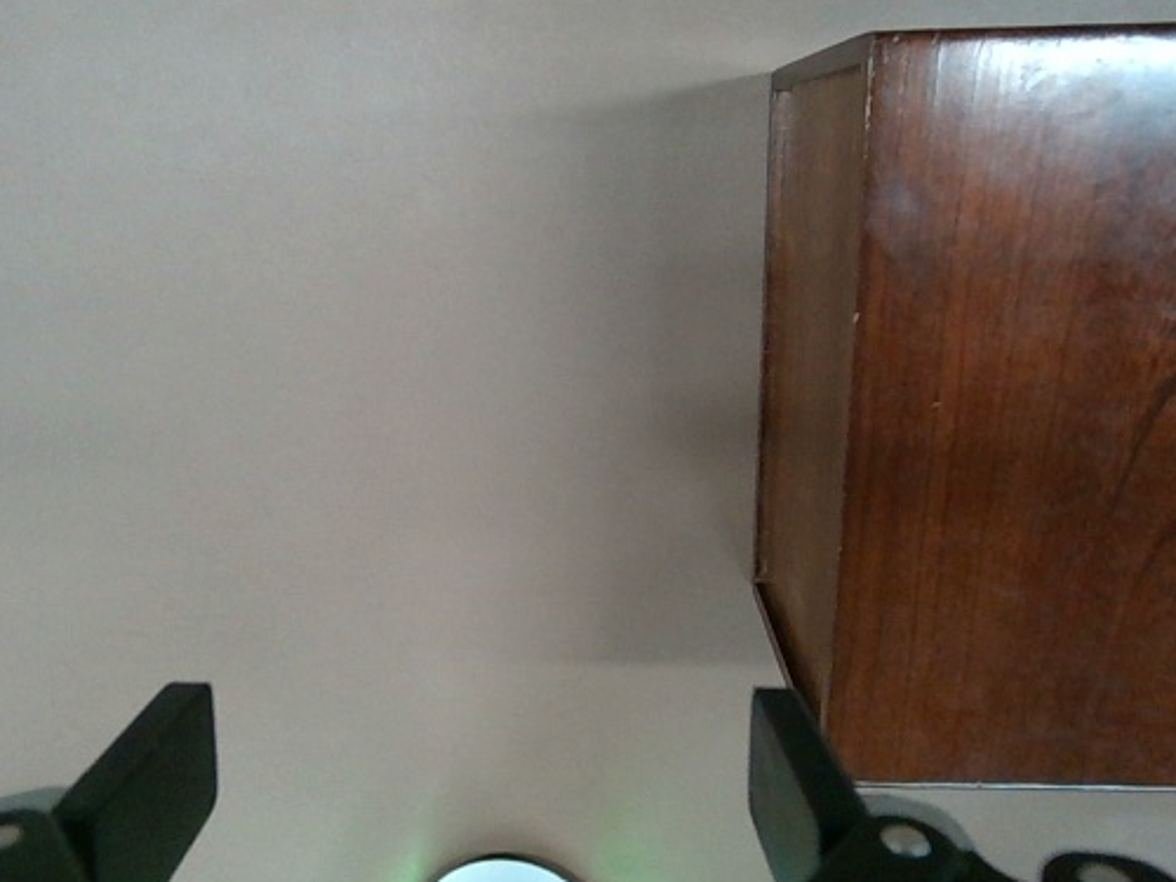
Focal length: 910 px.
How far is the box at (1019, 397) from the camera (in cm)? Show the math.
Physical size ≈ 33.9 cm
Opposite edges: (1019, 31), (1019, 782)
Apparent size = 782 − 31 = 751 px
Depth = focal length × physical size / apparent size = 910 × 33.9 / 751 = 41.1 cm
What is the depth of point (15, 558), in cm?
67.4
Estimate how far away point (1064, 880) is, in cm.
9.7
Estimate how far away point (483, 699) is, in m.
0.68
